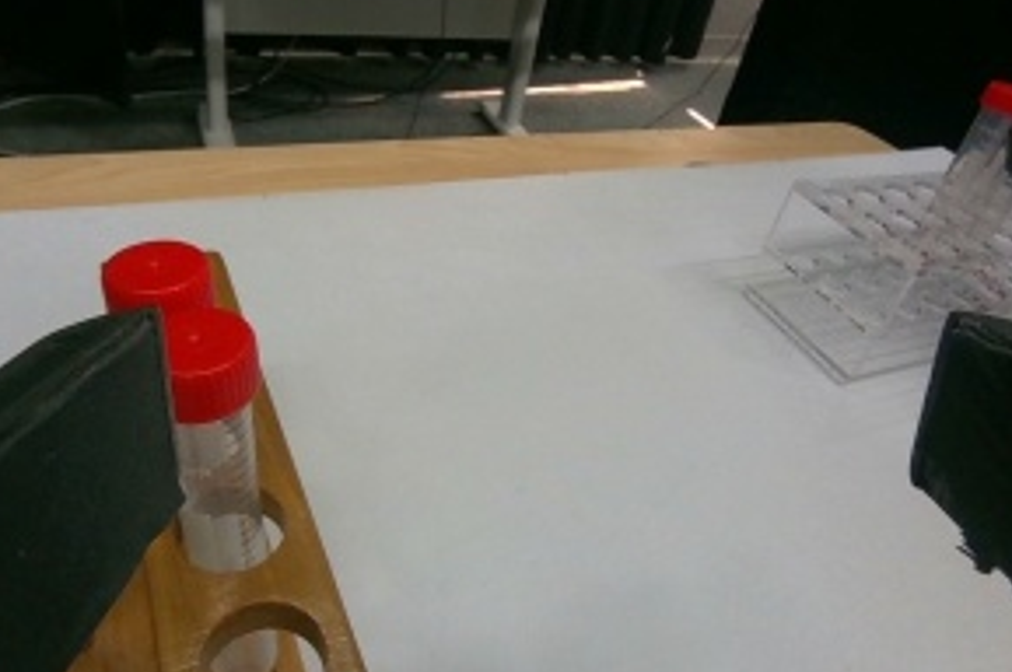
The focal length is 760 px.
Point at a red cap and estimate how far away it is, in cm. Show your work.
Pixel: (208, 334)
Edge pixels: (211, 309), (211, 418)
Span in pixels = 418 - 309 = 109 px
Real span ≈ 2.1 cm
Depth = focal length × real span / span in pixels = 760 × 2.1 / 109 = 14.6 cm
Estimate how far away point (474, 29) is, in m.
1.893
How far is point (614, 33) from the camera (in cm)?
253.4
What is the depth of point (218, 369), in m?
0.131
